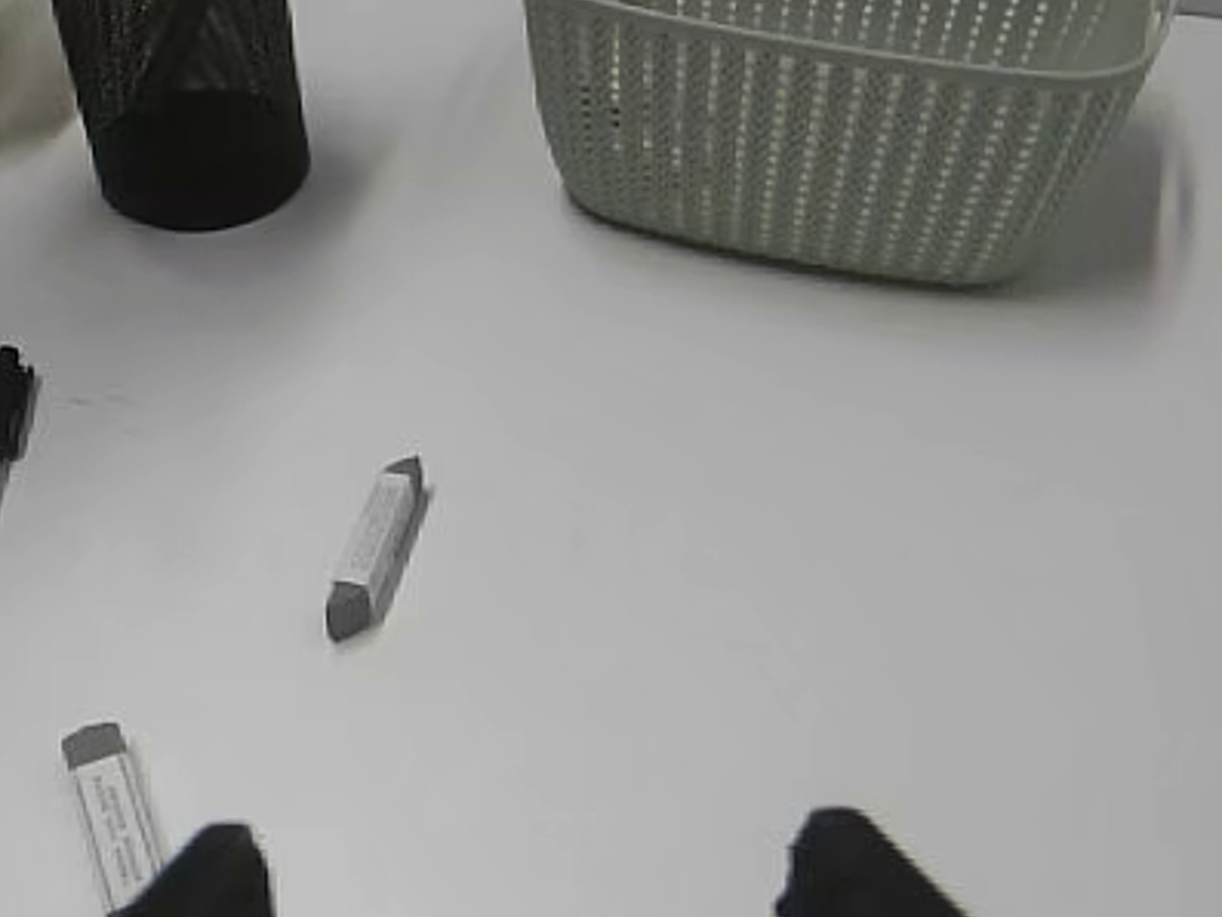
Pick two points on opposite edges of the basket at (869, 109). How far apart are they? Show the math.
Physical size ~ 18.1 cm
Edge pixels: (540, 112), (1125, 112)
Apparent size = 1125 - 540 = 585 px
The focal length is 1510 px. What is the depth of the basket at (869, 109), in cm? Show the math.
Depth = focal length * physical size / apparent size = 1510 * 18.1 / 585 = 46.7 cm
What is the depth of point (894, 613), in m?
0.416
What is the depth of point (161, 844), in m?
0.369
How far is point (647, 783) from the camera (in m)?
0.381
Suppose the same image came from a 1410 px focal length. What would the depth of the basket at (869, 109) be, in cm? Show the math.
Depth = focal length * physical size / apparent size = 1410 * 18.1 / 585 = 43.6 cm
